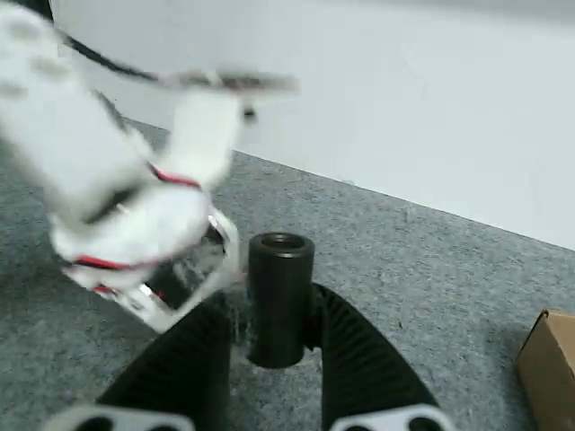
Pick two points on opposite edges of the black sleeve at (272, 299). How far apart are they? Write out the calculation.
Physical size ≈ 2.0 cm
Edges: (247, 298), (311, 302)
Size in pixels = sqrt((311 - 247)^2 + (302 - 298)^2) = 64 px
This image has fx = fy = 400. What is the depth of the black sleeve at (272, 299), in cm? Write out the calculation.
Distance = focal length * physical size / size in pixels = 400 * 2.0 / 64 = 12.5 cm
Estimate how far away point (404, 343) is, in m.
0.282
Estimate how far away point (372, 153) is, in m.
0.474
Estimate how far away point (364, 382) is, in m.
0.088
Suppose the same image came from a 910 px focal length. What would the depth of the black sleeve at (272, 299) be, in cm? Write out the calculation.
Distance = focal length * physical size / size in pixels = 910 * 2.0 / 64 = 28.4 cm
